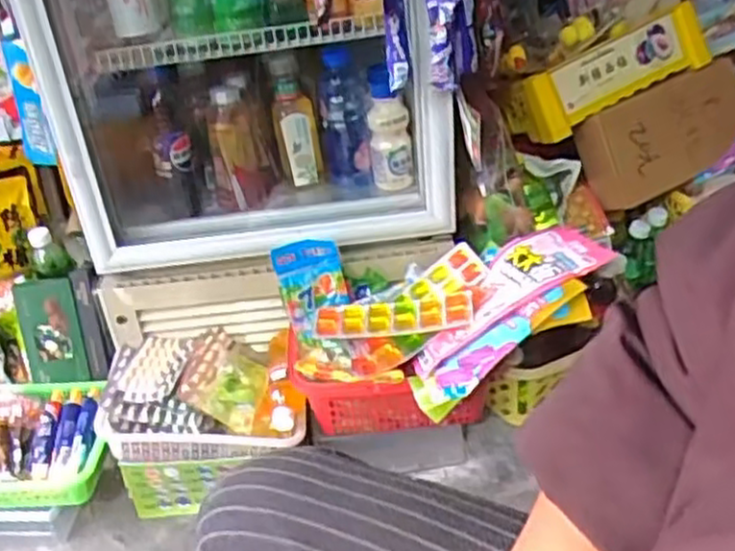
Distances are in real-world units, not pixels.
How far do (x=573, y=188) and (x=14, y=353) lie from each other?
2.844 ft

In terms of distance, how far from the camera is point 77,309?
3.490 feet

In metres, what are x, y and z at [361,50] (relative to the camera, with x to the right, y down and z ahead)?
(-0.008, -0.310, 1.051)

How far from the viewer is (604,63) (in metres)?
1.10

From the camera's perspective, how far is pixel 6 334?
1.12 meters

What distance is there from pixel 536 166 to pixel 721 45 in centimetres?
35.1

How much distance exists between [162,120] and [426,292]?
0.43m

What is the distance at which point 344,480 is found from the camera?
460mm

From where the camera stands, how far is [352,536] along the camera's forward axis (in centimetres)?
43.4

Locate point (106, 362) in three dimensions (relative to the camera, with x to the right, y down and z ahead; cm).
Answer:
(-38.2, 12.7, 109.2)

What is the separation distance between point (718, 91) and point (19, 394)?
3.631ft

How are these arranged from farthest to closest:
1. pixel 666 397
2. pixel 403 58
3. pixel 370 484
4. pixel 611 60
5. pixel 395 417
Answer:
pixel 611 60, pixel 395 417, pixel 403 58, pixel 370 484, pixel 666 397

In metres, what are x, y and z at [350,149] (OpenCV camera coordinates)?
(-0.026, -0.185, 1.114)

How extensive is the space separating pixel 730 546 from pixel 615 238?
0.99 meters

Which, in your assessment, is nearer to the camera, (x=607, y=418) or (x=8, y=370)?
(x=607, y=418)

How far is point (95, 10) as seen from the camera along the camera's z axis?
0.96 meters

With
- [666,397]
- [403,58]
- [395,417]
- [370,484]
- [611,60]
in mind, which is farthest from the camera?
[611,60]

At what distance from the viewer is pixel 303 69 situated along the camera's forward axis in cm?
105.2

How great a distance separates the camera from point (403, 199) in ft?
3.60

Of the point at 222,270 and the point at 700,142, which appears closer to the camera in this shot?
the point at 222,270

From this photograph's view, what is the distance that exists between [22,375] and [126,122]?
402 mm

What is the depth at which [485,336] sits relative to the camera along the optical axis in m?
0.92
